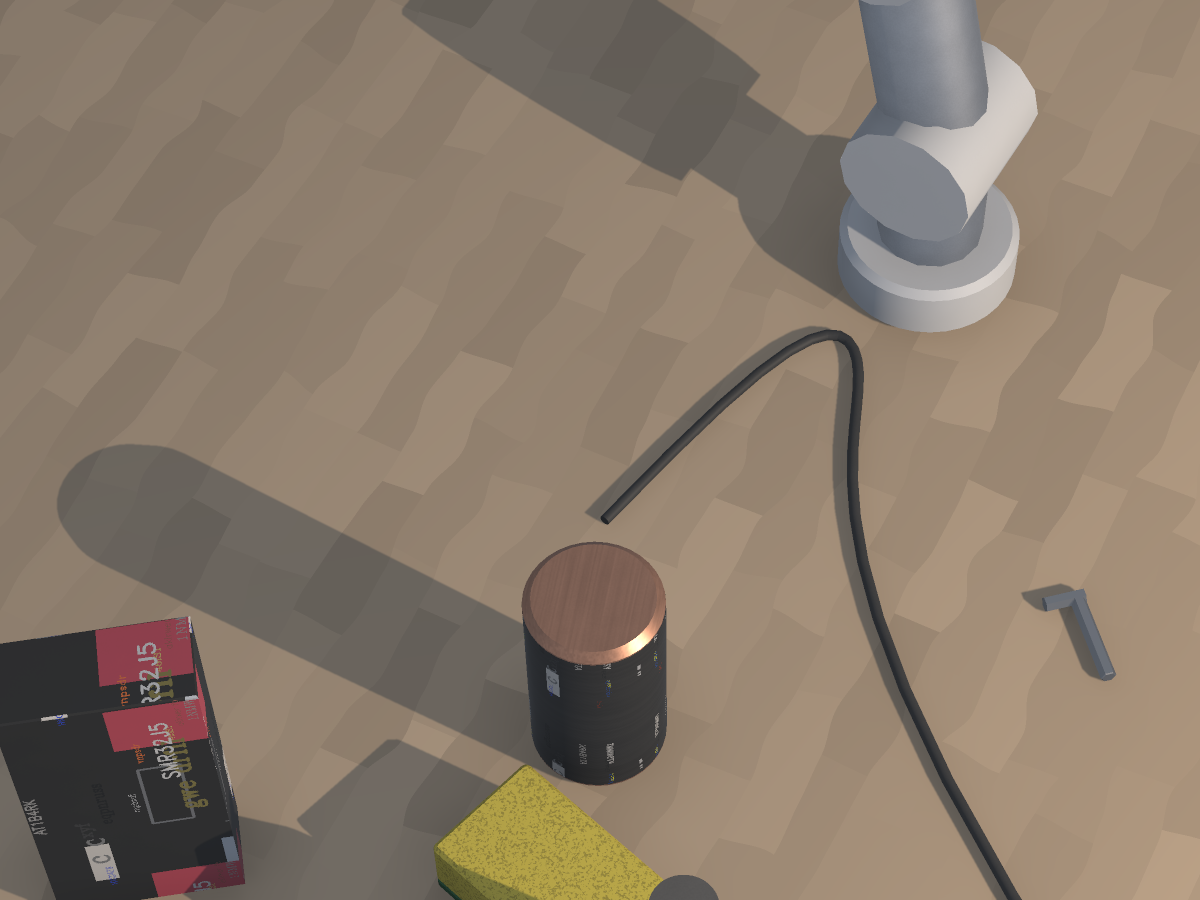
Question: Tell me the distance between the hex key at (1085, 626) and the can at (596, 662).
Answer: 0.3 meters

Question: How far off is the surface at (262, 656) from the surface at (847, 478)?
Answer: 0.3 meters

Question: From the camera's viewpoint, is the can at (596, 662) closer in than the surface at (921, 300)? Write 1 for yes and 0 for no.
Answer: 1

